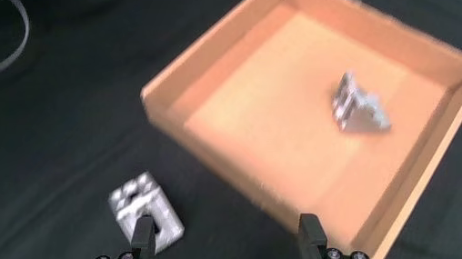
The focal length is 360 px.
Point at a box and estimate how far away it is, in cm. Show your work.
Position in the image: (209, 150)
Opposite edges: (195, 41), (432, 172)
Span in pixels = sqrt((432 - 195)^2 + (172 - 41)^2) = 271 px
True span ≈ 20.2 cm
Distance = focal length * true span / span in pixels = 360 * 20.2 / 271 = 26.8 cm
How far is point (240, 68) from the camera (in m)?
0.342
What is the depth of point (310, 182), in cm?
27.8
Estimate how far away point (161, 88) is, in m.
0.296
